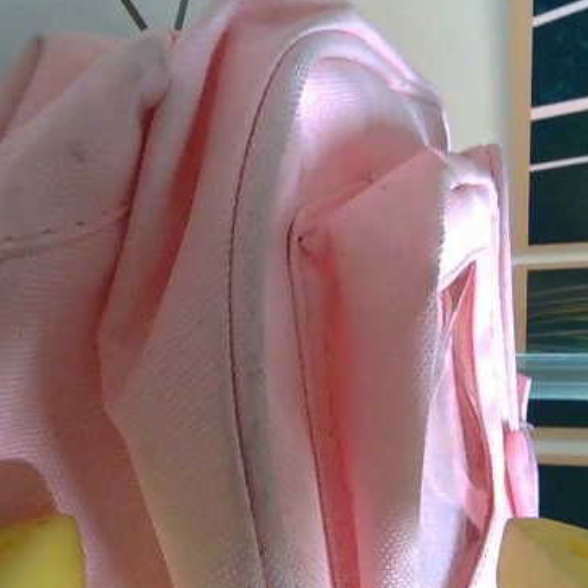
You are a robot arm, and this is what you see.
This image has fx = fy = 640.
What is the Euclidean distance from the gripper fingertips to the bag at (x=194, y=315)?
3.8 cm
